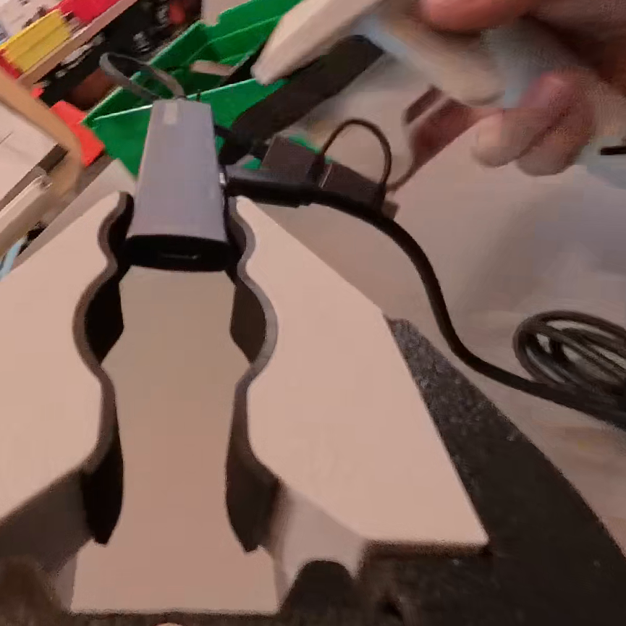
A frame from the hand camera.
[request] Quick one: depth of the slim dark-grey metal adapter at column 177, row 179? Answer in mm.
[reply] 138 millimetres
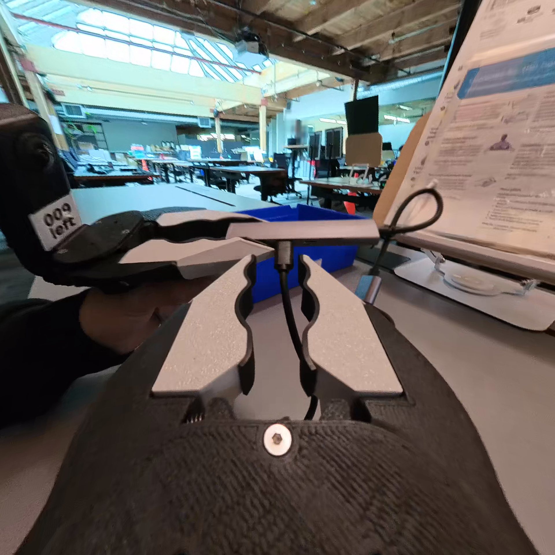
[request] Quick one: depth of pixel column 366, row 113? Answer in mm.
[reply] 1680 millimetres
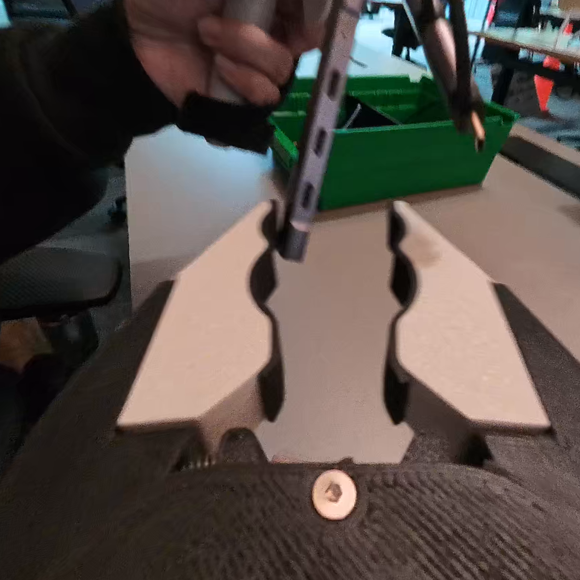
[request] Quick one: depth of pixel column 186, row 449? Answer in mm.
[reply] 68 millimetres
